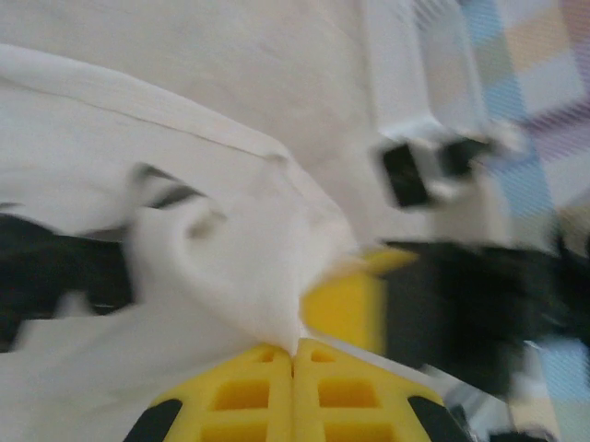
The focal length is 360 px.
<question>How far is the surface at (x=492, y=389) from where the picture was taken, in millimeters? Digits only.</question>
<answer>153</answer>
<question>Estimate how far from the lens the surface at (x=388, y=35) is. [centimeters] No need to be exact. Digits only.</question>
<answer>56</answer>
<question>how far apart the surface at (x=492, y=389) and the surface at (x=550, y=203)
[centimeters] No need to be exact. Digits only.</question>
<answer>64</answer>
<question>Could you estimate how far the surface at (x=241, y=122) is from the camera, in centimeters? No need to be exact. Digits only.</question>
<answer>39</answer>
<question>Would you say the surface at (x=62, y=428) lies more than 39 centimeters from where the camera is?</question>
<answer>No</answer>
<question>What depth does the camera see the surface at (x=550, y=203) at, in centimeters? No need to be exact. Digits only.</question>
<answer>65</answer>
